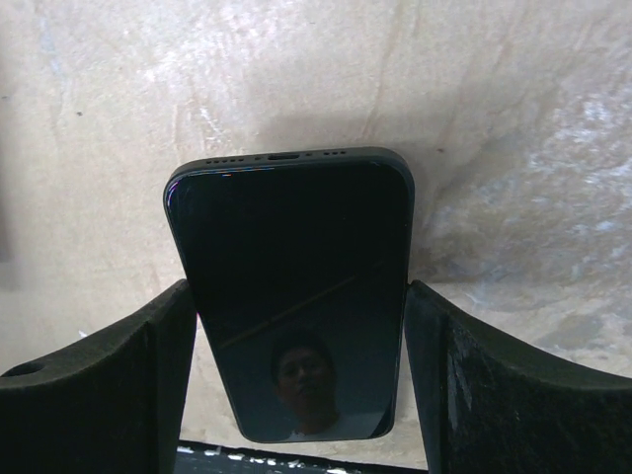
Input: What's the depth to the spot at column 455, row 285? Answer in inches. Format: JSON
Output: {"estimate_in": 6.0}
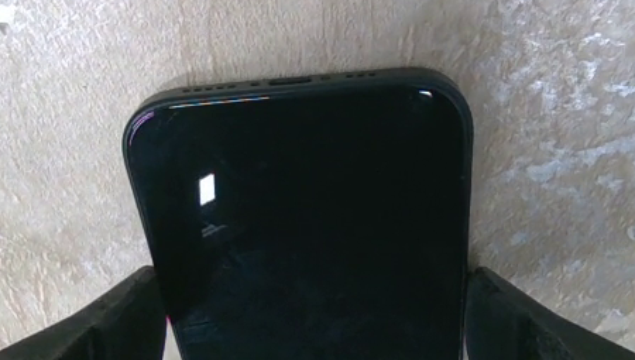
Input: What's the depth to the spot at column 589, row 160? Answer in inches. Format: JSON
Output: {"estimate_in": 5.2}
